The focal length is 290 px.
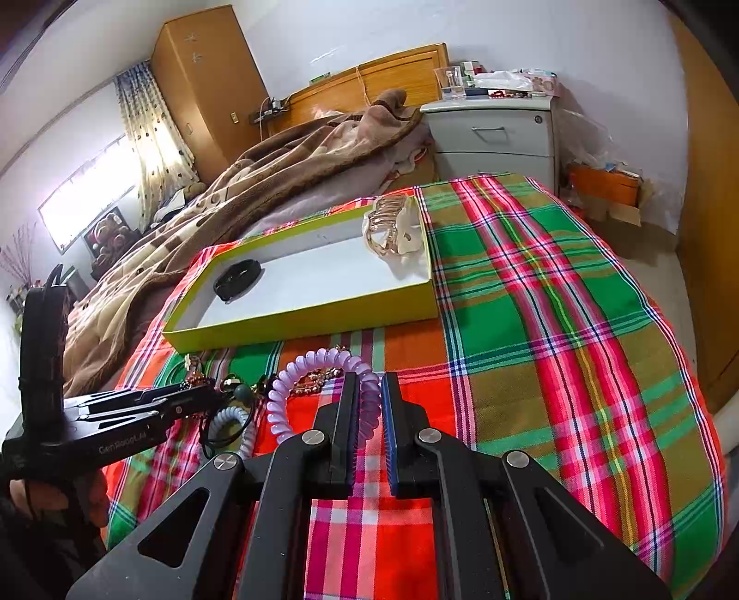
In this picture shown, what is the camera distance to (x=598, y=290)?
161 mm

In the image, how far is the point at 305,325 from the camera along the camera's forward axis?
21.0cm

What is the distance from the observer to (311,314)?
0.200m

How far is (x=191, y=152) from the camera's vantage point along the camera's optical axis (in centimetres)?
185.9

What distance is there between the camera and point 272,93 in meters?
1.567

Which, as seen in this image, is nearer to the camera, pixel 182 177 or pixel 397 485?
pixel 397 485

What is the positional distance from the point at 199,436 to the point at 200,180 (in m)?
2.676

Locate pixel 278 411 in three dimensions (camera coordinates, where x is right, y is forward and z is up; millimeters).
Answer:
(-41, 119, -46)

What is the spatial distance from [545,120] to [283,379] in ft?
2.709

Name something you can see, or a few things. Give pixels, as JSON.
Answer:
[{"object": "lilac coil hair tie", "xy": [291, 381]}]

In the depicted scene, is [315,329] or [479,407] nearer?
[479,407]

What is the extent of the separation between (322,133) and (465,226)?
39.95 inches

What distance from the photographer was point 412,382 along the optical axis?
0.544ft

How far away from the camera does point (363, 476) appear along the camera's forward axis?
133mm

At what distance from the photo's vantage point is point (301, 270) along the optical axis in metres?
0.298

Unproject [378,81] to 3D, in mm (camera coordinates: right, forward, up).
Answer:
(50, 1035, 1096)

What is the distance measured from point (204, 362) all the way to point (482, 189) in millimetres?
374

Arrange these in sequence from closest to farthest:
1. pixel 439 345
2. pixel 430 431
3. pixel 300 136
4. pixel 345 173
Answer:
pixel 430 431 < pixel 439 345 < pixel 345 173 < pixel 300 136
